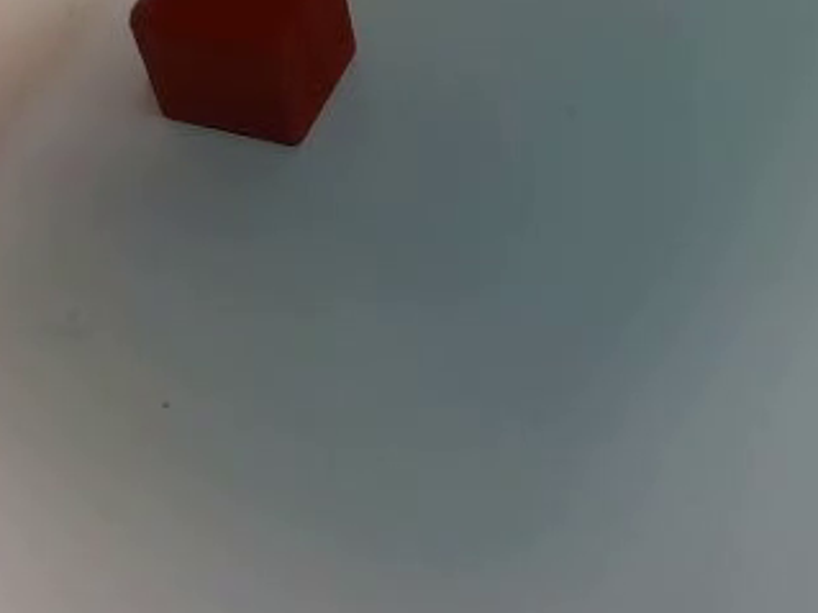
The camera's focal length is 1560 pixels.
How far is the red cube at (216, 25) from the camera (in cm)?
52.7
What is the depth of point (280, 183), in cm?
50.8
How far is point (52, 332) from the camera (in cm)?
47.2
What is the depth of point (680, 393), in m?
0.450
